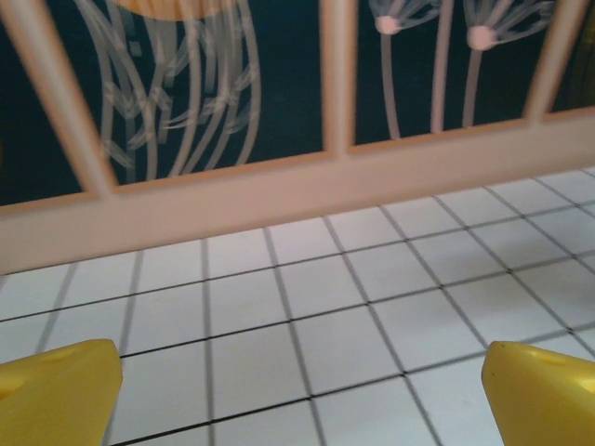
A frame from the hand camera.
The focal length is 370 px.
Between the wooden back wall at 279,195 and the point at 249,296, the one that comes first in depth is the point at 249,296.
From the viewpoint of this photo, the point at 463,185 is 664 millimeters away.
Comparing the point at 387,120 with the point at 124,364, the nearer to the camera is the point at 124,364.
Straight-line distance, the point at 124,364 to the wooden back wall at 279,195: 318 millimeters.
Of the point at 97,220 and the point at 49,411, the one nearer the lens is the point at 49,411.
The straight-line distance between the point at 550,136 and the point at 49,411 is 792 millimeters.
